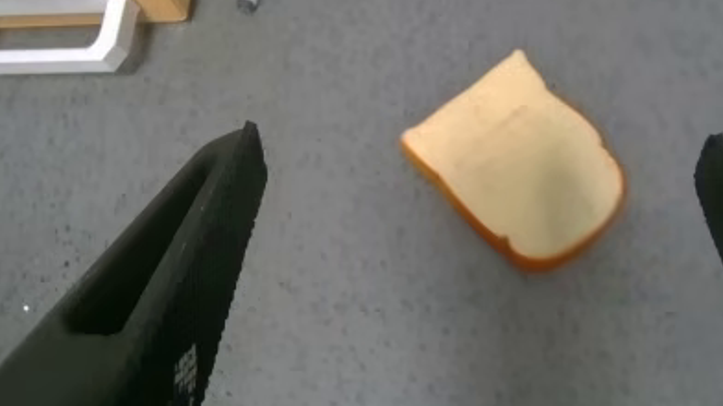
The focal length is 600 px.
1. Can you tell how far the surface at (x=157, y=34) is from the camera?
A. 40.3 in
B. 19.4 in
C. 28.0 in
B. 19.4 in
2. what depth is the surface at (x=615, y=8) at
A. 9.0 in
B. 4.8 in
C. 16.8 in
C. 16.8 in
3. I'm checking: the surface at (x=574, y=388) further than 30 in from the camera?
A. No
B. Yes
A. No
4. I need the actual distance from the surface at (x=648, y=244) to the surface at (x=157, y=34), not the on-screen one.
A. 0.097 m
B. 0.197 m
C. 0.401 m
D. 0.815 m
C. 0.401 m
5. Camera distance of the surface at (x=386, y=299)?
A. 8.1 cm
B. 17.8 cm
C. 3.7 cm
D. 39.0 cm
D. 39.0 cm
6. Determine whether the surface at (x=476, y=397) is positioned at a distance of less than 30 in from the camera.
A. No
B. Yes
B. Yes
